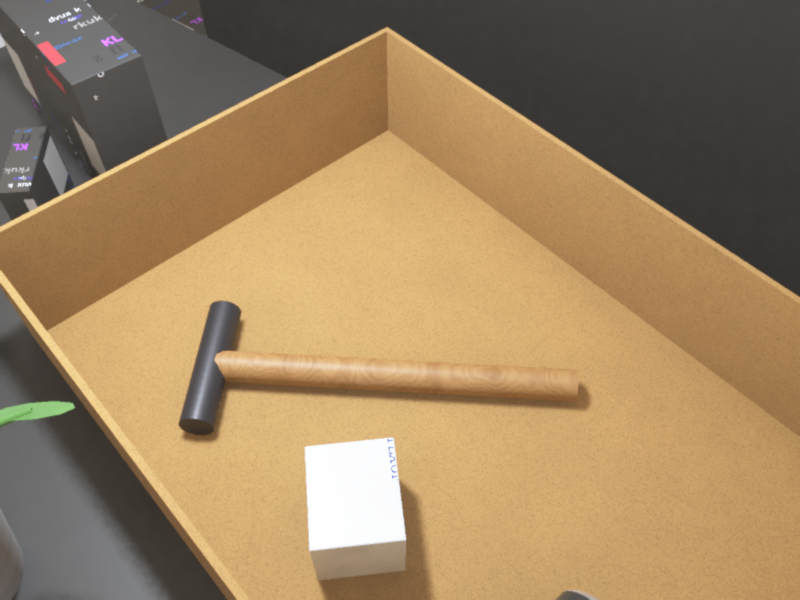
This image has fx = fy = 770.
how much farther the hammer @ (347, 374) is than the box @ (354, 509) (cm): 10.4
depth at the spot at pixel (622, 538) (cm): 54.3
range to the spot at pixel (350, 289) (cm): 67.9
